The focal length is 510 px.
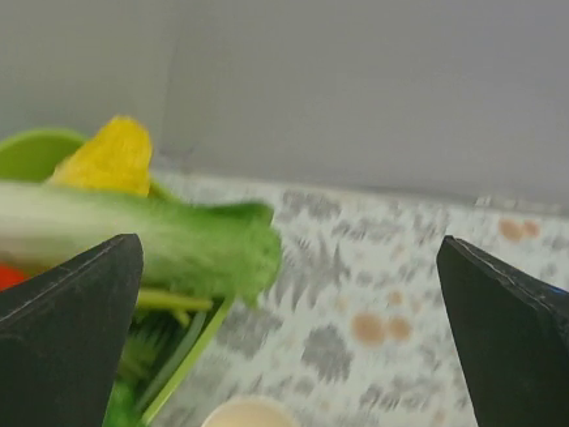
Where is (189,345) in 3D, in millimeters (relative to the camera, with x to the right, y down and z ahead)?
(-81, 113, 447)

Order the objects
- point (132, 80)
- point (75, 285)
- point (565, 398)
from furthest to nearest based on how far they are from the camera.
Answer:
point (132, 80)
point (75, 285)
point (565, 398)

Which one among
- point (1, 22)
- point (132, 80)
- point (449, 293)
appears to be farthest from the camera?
point (132, 80)

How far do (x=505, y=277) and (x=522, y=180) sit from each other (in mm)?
690

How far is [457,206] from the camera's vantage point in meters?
0.730

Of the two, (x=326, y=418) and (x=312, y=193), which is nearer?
(x=326, y=418)

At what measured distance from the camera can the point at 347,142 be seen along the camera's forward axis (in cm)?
63.0

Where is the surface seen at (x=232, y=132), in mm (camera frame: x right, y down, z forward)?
(-60, -95, 599)

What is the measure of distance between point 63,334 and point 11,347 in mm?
18

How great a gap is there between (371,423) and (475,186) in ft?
1.222

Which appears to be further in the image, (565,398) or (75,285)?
(75,285)

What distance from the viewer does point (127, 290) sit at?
141mm

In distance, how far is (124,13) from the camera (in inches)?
17.84

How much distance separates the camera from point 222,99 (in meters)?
0.553

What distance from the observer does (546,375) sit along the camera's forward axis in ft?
0.291

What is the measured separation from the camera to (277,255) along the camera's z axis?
1.481ft

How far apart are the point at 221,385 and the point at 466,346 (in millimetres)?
425

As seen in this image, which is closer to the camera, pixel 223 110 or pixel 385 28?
pixel 385 28

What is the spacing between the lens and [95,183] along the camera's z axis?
458 mm

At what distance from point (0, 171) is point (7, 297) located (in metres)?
0.464

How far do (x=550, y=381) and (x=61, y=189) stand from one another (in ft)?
1.310

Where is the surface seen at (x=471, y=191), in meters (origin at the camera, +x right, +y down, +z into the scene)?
(0.275, -0.033, 0.742)

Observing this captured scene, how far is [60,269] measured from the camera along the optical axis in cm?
11.3
